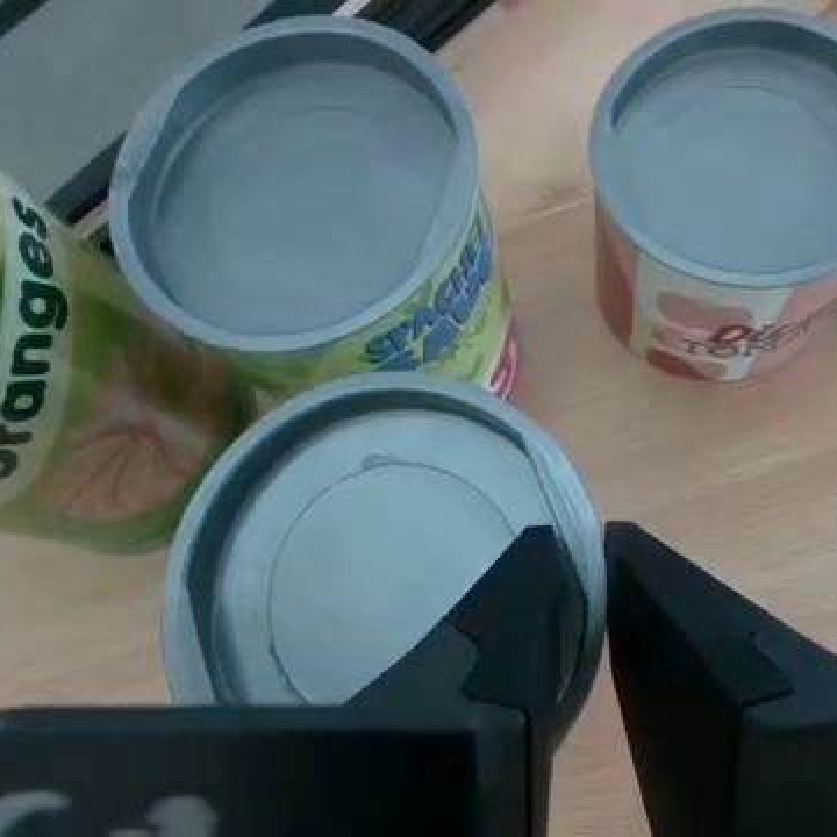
### Relative to the TCP, is the pink can located at column 366, row 540 off to the right? (yes/no)
No

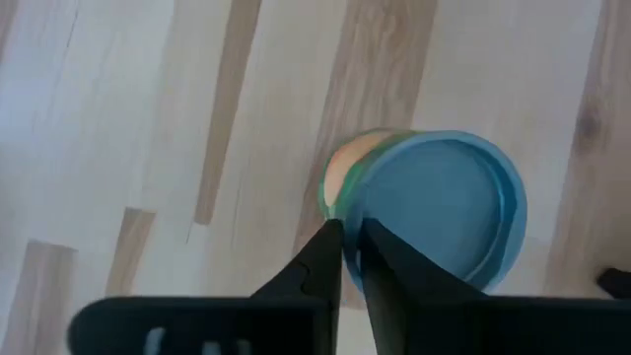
### Relative to the TCP, is the green-labelled can located at column 434, row 208 off to the right? (yes/no)
Yes

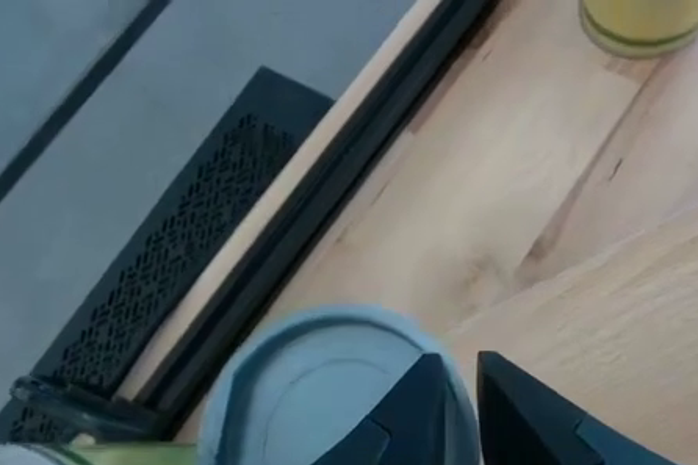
### Relative to the TCP, is the silvery lid located at column 321, row 398 off to the right? (yes/no)
No

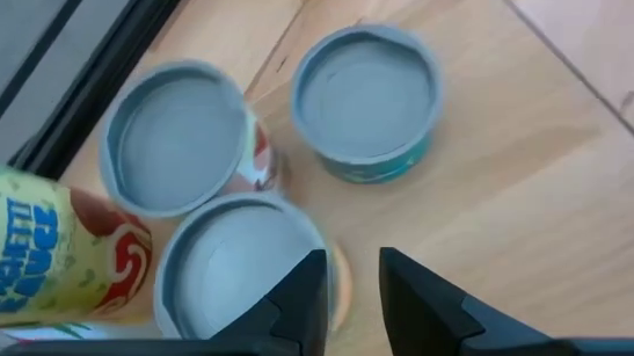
### Relative to the TCP, is the yellow-orange label located at column 56, row 245 off to the right? (yes/no)
No

